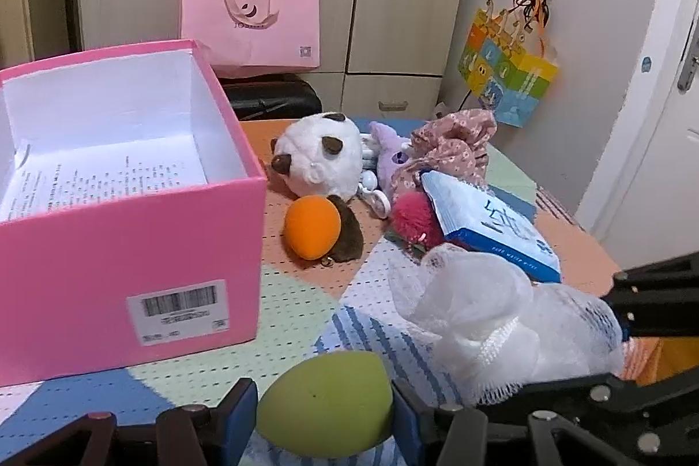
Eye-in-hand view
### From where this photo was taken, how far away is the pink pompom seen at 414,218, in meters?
Roughly 0.306 m.

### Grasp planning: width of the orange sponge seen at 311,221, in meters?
0.038 m wide.

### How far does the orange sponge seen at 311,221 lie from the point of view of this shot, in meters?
Estimated at 0.286 m.

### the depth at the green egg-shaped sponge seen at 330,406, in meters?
Somewhere near 0.141 m.

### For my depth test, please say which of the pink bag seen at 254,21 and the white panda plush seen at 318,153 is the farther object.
The more distant is the pink bag.

